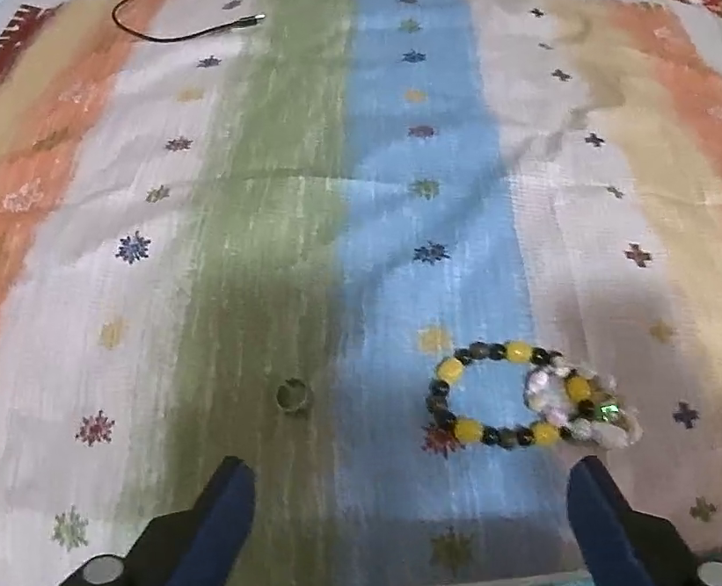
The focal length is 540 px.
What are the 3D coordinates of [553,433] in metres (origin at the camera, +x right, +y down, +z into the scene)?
(0.099, 0.072, 0.260)

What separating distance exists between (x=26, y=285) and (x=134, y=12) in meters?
0.39

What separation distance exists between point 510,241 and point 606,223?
0.243 feet

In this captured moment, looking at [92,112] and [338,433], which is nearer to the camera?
[338,433]

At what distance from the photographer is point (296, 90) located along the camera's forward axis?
16.88 inches

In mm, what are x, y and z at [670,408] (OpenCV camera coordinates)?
(175, 64, 266)

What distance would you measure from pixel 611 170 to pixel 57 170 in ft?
1.42

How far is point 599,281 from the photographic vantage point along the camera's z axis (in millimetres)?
315

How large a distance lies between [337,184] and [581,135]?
200mm

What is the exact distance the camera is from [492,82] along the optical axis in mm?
443

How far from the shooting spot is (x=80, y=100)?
435 millimetres

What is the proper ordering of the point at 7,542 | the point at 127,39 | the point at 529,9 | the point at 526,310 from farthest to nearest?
1. the point at 529,9
2. the point at 127,39
3. the point at 526,310
4. the point at 7,542

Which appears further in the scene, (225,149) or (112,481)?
(225,149)

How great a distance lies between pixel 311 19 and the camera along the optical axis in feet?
1.64

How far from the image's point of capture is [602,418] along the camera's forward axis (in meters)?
0.26

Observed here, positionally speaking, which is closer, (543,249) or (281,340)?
(281,340)

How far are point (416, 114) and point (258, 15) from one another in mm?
233

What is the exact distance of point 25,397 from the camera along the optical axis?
26.7 cm

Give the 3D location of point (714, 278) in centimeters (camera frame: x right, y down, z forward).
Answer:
(24.3, -1.4, 31.7)

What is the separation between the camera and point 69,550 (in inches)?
8.53

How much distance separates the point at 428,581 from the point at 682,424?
16.7 cm

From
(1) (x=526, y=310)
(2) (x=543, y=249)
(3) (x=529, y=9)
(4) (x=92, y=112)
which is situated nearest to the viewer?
(1) (x=526, y=310)

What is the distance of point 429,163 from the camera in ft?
1.23
